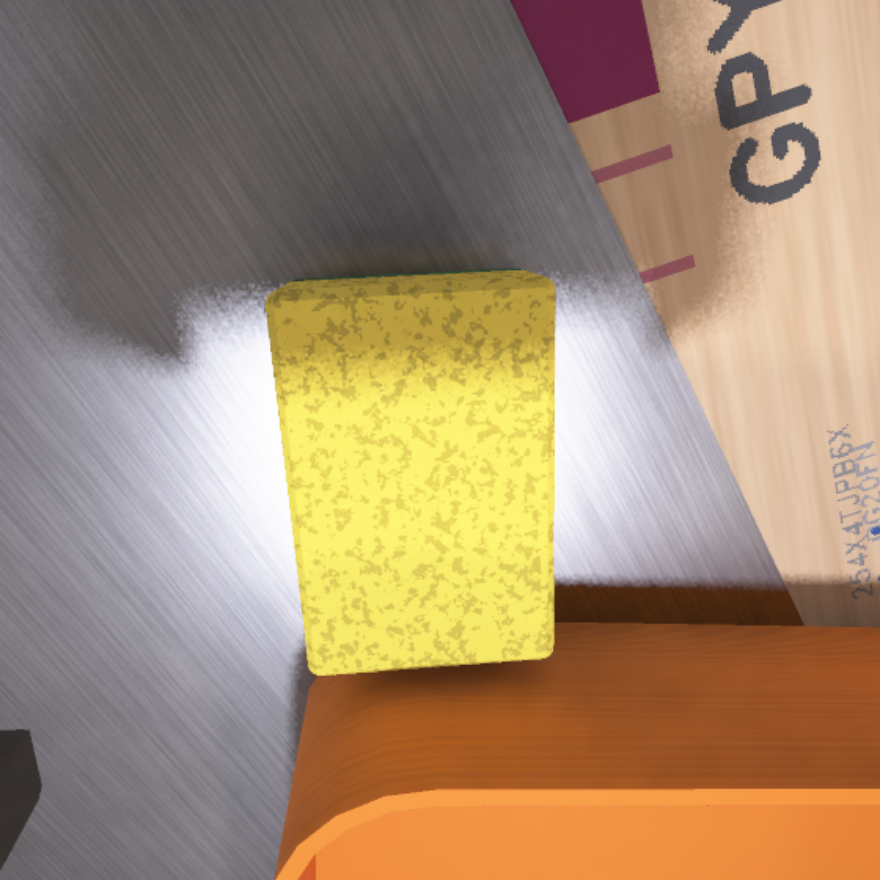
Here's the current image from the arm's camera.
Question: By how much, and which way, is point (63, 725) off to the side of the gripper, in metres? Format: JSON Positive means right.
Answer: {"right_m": -0.111}

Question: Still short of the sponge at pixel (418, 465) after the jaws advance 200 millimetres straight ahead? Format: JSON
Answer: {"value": false}

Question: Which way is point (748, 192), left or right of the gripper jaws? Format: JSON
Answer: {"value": "right"}

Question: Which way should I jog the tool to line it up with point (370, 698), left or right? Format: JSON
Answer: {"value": "left"}

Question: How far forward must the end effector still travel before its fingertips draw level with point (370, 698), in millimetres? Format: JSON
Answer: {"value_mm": 76}

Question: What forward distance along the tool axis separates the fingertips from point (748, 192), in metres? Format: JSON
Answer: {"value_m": 0.112}

